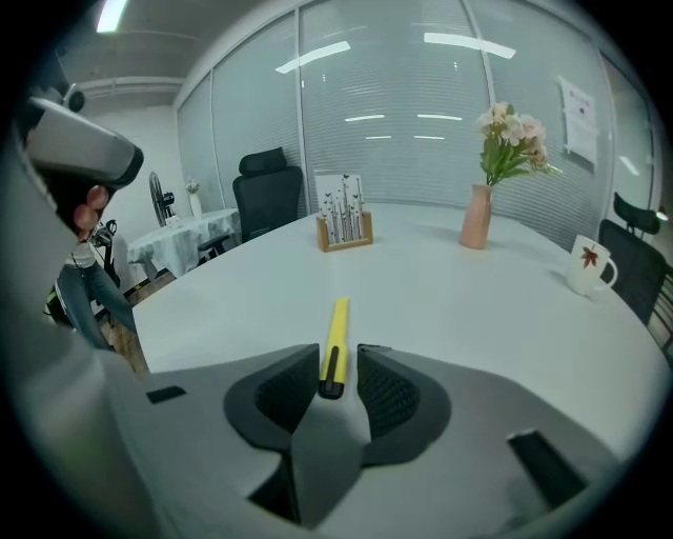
Depth reading at the surface at (331, 239)? Measure in cm. -> approximately 29.4cm
Find the depth of the surface at (225, 303). Measure in cm. -> approximately 17.4cm
Is there a knife in this image? (Y/N) -> Y
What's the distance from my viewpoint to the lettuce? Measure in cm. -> The camera can't see the lettuce from here.
